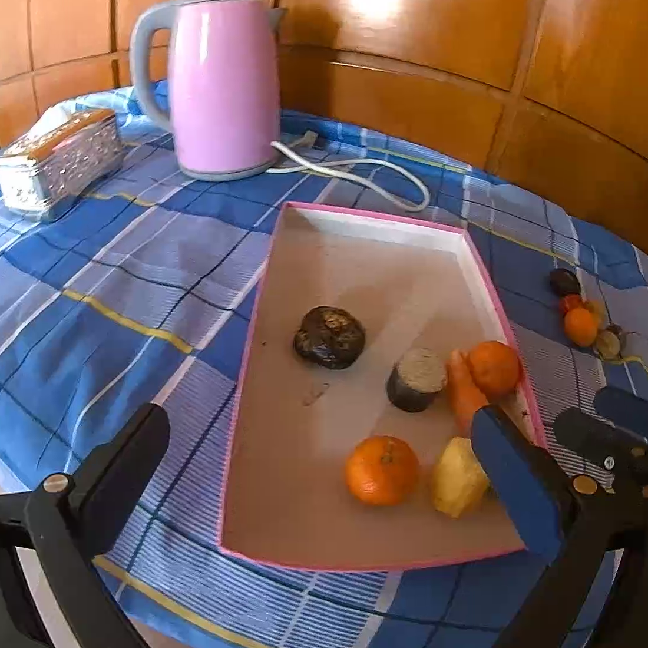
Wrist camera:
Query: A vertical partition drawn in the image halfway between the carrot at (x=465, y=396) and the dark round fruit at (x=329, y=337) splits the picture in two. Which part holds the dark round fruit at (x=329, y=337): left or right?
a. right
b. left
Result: b.
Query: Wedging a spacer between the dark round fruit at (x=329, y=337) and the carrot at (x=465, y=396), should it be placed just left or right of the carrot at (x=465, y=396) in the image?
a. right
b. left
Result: b.
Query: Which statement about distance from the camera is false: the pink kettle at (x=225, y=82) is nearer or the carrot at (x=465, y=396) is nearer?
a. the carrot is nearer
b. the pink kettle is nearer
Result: b.
